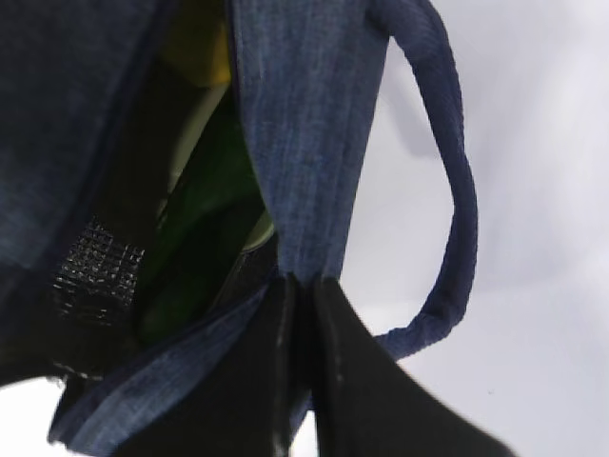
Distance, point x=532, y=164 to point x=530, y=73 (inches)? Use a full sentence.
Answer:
Point x=530, y=73 lies at a distance from point x=532, y=164 of about 2.4 inches.
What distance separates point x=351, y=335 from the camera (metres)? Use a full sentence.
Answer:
The camera sees point x=351, y=335 at a depth of 0.088 metres.
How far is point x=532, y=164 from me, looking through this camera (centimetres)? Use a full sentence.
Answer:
Point x=532, y=164 is at a depth of 30.8 centimetres.
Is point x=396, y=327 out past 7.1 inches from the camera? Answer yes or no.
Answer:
yes
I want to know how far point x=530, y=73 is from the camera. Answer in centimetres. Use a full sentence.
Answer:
The estimated depth of point x=530, y=73 from the camera is 31.1 centimetres.
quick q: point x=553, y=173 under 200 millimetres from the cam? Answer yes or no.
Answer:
no
